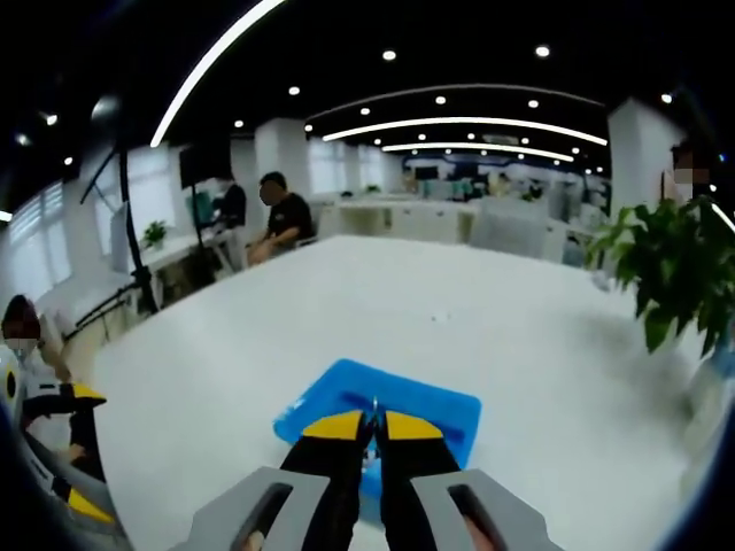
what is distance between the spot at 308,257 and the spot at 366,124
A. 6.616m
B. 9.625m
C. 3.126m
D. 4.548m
D.
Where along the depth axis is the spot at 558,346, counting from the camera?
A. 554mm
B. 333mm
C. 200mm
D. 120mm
B.
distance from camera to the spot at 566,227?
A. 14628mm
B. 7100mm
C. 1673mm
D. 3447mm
C.
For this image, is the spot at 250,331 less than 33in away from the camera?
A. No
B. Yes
B.
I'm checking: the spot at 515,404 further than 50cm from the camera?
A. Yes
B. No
B.
